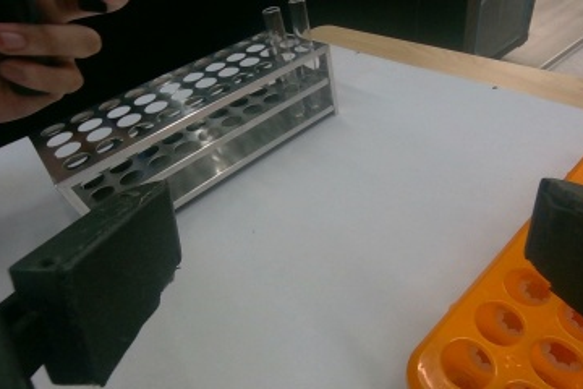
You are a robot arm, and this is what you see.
When the orange rack at 512,341 is dragged toward the photo's centre, which side of it trails, right or left?
right
If this photo were flipped top-to-bottom, on which side of centre would the metal tube rack at 204,115 be: right or left?
left
If someone accidentally deleted half the image and the part of the metal tube rack at 204,115 vanished, which half went, right or left?
left
